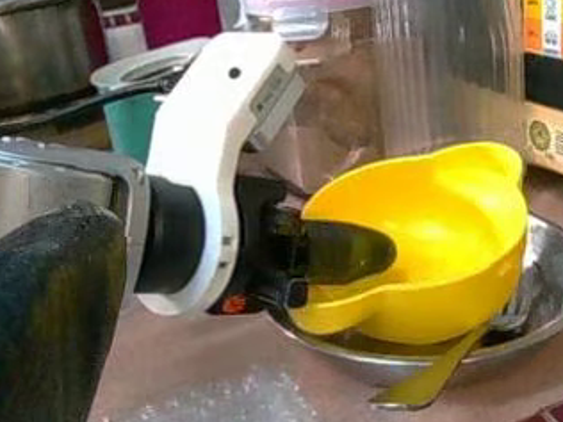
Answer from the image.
The point at column 499, row 125 — depth?
1) 66 cm 2) 30 cm 3) 45 cm
3
depth of the point at column 364, row 380
1) 31 cm 2) 21 cm
1
Which would the camera see as farther away: the point at column 268, row 237 or the point at column 344, row 196?
1) the point at column 268, row 237 2) the point at column 344, row 196
2
Would the point at column 469, row 392 be more than 20 cm from the camera in this shot?
1) Yes 2) No
1
Find the depth of the point at column 419, row 235.
1) 124 cm 2) 36 cm 3) 67 cm 4) 20 cm
2
quick q: the point at column 118, row 194 under 52 cm from the cam?
1) No 2) Yes
2
